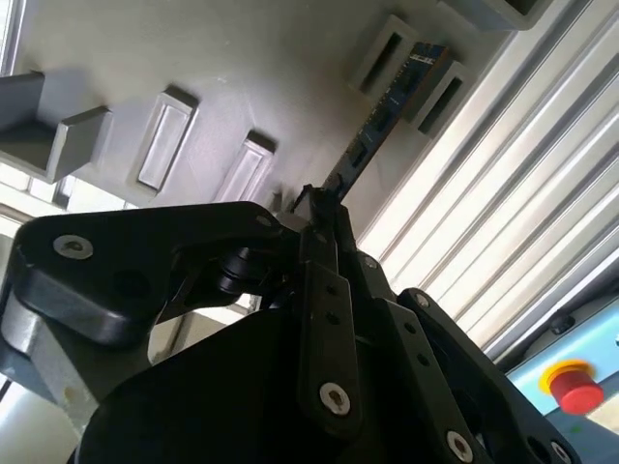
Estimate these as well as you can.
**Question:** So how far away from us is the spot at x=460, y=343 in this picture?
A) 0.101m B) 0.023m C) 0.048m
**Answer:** A)

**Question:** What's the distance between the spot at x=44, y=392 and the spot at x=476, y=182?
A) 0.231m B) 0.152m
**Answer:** A)

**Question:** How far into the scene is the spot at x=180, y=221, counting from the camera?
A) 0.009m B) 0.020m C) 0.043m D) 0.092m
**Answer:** D)

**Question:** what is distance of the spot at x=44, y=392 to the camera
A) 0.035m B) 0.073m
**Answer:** B)

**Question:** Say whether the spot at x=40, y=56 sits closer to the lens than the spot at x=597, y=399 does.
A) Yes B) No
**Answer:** A)

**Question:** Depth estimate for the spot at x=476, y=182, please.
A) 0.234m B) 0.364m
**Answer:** A)

